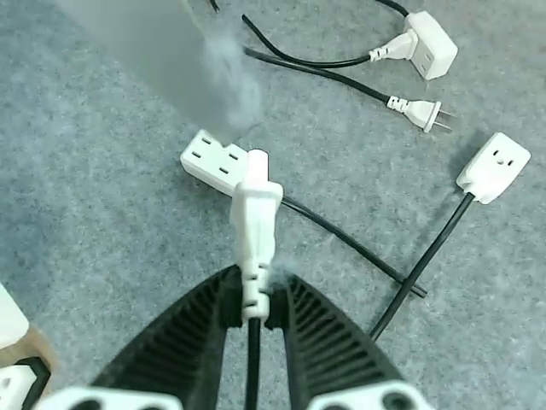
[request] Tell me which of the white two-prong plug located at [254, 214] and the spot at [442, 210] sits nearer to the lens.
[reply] white two-prong plug located at [254, 214]
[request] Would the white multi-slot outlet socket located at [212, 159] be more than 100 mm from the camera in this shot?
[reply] Yes.
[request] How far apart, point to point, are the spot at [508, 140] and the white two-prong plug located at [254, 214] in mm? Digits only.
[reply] 232
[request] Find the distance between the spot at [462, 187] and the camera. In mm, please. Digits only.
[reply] 274
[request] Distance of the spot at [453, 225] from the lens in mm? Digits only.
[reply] 259
